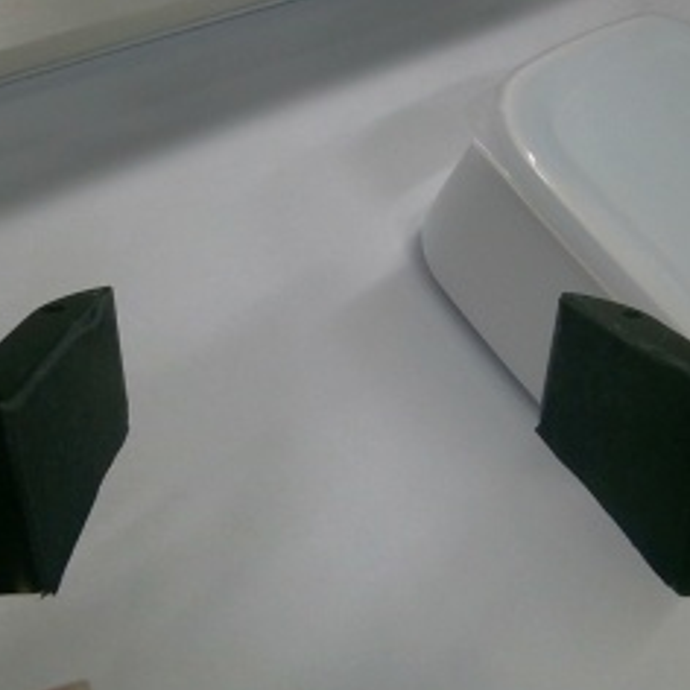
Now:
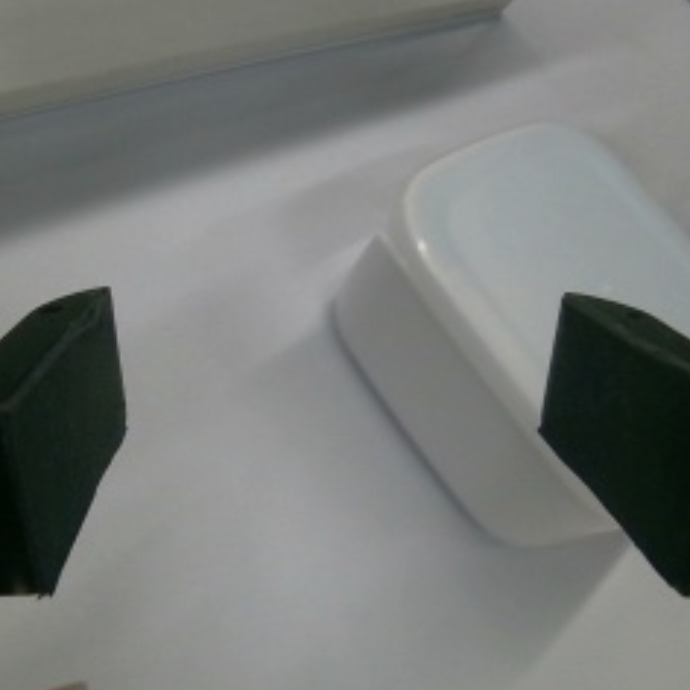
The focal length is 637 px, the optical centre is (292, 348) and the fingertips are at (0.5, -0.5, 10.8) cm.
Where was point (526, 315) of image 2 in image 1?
[658, 228]
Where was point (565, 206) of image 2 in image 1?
[684, 106]
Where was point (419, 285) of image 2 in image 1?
[527, 197]
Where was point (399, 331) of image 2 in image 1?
[500, 256]
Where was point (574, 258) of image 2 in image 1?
out of view
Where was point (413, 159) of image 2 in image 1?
[495, 75]
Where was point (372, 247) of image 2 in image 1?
[461, 167]
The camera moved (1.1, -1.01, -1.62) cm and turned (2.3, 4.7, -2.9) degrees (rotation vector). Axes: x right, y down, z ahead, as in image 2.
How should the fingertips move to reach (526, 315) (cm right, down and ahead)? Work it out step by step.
Same point in image 1: (658, 228)
Lens distortion: small
Corrected for the turn = (658, 228) rotated by (-2.3, -4.7, 2.9) degrees = (594, 275)
Disparity in x = 594 − 526 = 68 px
Pixels from centre = 594 − 292 = 302 px
Depth = (focal length × move right − pixels from centre × move ahead) ÷ disparity = (637 × 1.1 − 302 × (-1.62)) ÷ 68 = (700.7 − (-489.24)) ÷ 68 = 1189.94 ÷ 68 = 17.5 cm
Right of the camera = (x − centre x) × depth ÷ focal length = (526 − 292) × 17.5 ÷ 637 = 6.4 cm
Down from the camera = (y − centre y) × depth ÷ focal length = (315 − 348) × 17.5 ÷ 637 = -0.9 cm
Offset = (right, down, depth) − fingertips = (6.4, -0.9, 17.5) − (0.5, -0.5, 10.8) = (5.9, -0.4, 6.7) cm
If I closed now, would that point be between the fingertips? no
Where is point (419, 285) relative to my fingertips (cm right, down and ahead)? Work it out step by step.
Same point in image 1: (527, 197)
Lens distortion: small
Corrected for the turn = (527, 197) rotated by (-2.3, -4.7, 2.9) degrees = (474, 238)
Disparity in x = 474 − 419 = 55 px
Pixels from centre = 474 − 292 = 182 px
Depth = (focal length × move right − pixels from centre × move ahead) ÷ disparity = (637 × 1.1 − 182 × (-1.62)) ÷ 55 = (700.7 − (-294.84)) ÷ 55 = 995.54 ÷ 55 = 18.1 cm
Right of the camera = (x − centre x) × depth ÷ focal length = (419 − 292) × 18.1 ÷ 637 = 3.6 cm
Down from the camera = (y − centre y) × depth ÷ focal length = (285 − 348) × 18.1 ÷ 637 = -1.8 cm
Offset = (right, down, depth) − fingertips = (3.6, -1.8, 18.1) − (0.5, -0.5, 10.8) = (3.1, -1.3, 7.3) cm
If I closed now, would that point be between the fingertips? no
